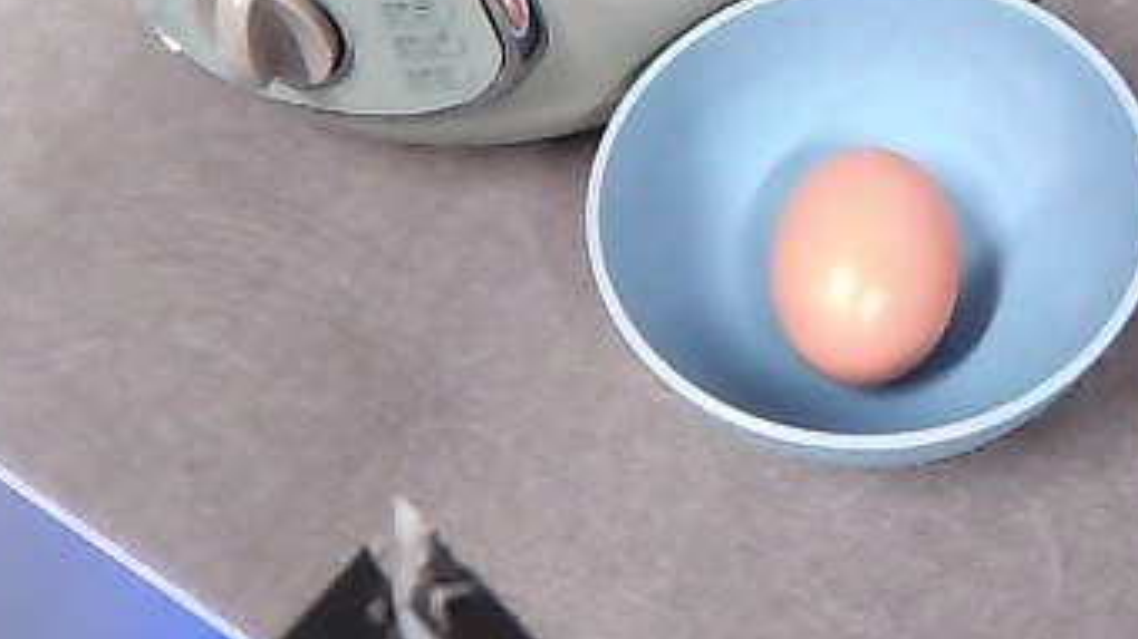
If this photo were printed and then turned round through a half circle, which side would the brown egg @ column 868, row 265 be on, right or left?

Left.

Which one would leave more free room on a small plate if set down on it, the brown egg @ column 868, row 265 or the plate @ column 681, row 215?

The brown egg.

